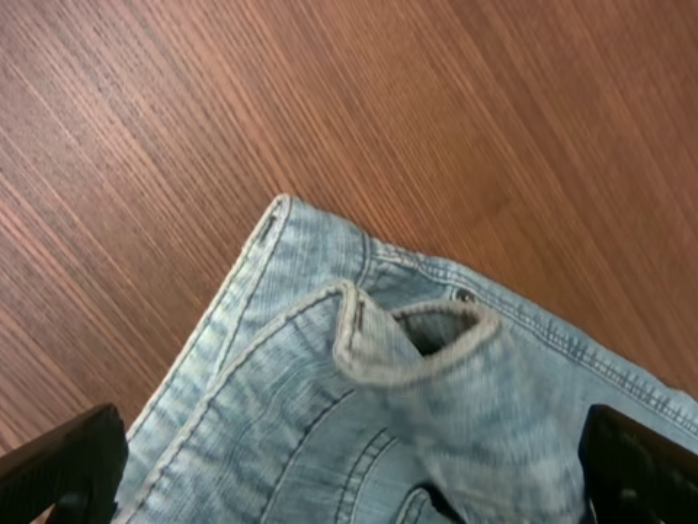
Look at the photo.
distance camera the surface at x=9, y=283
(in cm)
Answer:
16.0
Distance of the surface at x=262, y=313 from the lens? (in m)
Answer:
0.184
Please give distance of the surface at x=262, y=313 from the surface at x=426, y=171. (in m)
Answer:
0.098
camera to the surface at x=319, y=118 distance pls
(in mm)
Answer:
199
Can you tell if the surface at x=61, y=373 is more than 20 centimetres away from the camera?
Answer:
No
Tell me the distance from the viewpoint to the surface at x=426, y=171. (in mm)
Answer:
216
